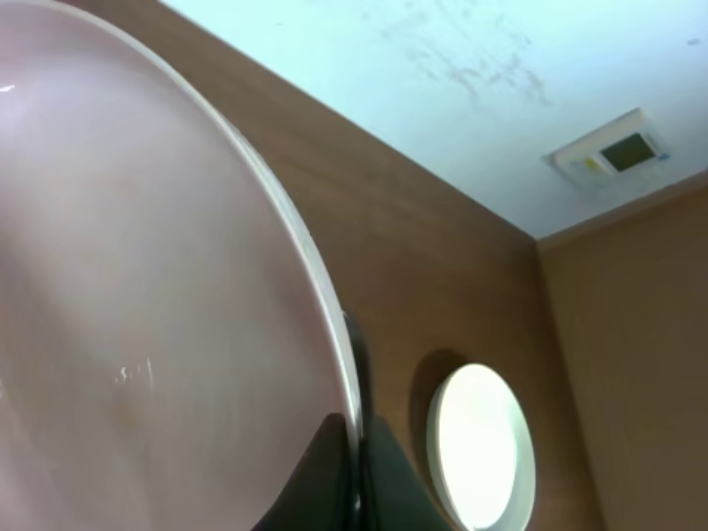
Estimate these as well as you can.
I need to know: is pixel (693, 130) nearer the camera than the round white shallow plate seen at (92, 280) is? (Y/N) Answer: N
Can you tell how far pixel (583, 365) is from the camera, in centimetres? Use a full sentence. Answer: The depth of pixel (583, 365) is 77.3 cm.
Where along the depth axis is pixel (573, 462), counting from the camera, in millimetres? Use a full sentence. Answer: Pixel (573, 462) is at a depth of 679 mm.
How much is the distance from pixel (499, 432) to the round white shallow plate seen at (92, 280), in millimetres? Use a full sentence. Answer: From pixel (499, 432) to the round white shallow plate seen at (92, 280) it is 534 mm.
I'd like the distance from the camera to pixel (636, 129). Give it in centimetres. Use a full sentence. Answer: Looking through the camera, pixel (636, 129) is about 62.8 cm away.
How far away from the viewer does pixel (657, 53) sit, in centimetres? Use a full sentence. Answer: Pixel (657, 53) lies at roughly 52.6 cm from the camera.
